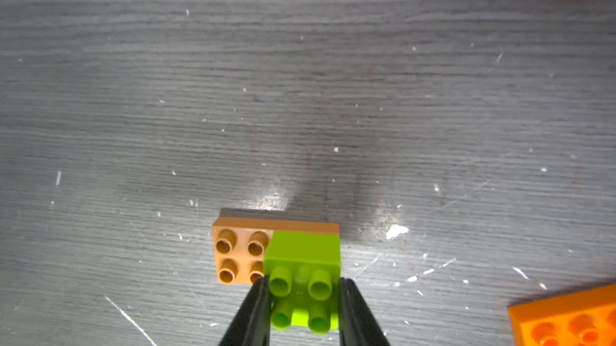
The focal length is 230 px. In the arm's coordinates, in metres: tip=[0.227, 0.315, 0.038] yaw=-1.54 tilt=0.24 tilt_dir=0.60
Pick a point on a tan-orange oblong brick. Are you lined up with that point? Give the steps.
Tan-orange oblong brick: at (237, 250)
Where the gripper would land: (314, 289)
Gap right in the image ≈ -0.040 m
Gap up in the image ≈ 0.003 m
Image right, in the arm's axes = (cos(yaw), sin(yaw)) = (cos(-1.54), sin(-1.54)) = (0.031, -1.000)
Image up, in the arm's axes = (-sin(yaw), cos(yaw)) = (1.000, 0.031)
Move = gap right × image right + gap up × image up = -0.040 × (0.031, -1.000) + 0.003 × (1.000, 0.031) = (0.002, 0.040) m
New position = tip + move = (0.227, 0.315) + (0.002, 0.040) = (0.229, 0.355) m
Length of the move = √(0.002² + 0.040²) = 0.040 m
Lined up (within 0.02 m)? 0.040 ≥ 0.02, so no
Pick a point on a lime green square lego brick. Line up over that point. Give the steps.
Lime green square lego brick: at (301, 253)
Where the gripper would land: (314, 289)
Gap right in the image ≈ -0.006 m
Gap up in the image ≈ 0.012 m
Image right, in the arm's axes = (cos(yaw), sin(yaw)) = (cos(-1.54), sin(-1.54)) = (0.031, -1.000)
Image up, in the arm's axes = (-sin(yaw), cos(yaw)) = (1.000, 0.031)
Move = gap right × image right + gap up × image up = -0.006 × (0.031, -1.000) + 0.012 × (1.000, 0.031) = (0.012, 0.006) m
New position = tip + move = (0.227, 0.315) + (0.012, 0.006) = (0.239, 0.321) m
Length of the move = √(0.012² + 0.006²) = 0.013 m
Lined up to begin with (within 0.02 m)? 0.013 < 0.02, so yes
